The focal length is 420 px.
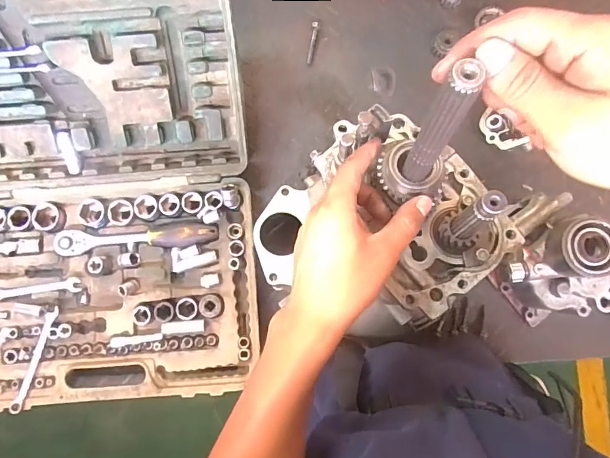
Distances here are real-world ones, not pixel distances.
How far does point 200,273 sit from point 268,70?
376 millimetres

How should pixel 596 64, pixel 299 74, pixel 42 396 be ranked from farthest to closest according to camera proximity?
1. pixel 299 74
2. pixel 42 396
3. pixel 596 64

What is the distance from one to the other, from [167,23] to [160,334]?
46.4 cm

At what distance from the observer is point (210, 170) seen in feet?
2.198

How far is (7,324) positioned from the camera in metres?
0.639

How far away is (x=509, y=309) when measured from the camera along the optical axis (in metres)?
0.663

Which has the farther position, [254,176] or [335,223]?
[254,176]

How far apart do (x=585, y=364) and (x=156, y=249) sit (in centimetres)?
134.7

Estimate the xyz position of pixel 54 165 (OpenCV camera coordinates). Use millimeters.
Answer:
(-404, -102, 678)

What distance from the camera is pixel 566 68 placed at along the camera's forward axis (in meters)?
0.204

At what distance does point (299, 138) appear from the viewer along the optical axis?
2.315 ft

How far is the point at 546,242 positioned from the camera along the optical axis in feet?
1.802

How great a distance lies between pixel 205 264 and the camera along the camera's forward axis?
2.139 ft

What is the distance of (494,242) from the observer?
1.214 feet

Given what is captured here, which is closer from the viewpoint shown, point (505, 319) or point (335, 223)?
point (335, 223)

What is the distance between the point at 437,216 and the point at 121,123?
49.5cm

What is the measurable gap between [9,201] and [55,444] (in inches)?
39.03

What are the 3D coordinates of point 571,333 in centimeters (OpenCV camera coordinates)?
(41.7, 16.3, 65.9)

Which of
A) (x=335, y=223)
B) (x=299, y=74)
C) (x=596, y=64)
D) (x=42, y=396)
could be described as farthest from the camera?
(x=299, y=74)

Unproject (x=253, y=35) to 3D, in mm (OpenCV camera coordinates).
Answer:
(-93, -355, 769)

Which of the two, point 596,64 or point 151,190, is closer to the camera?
point 596,64

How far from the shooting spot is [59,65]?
0.607 metres

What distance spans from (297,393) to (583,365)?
1400mm
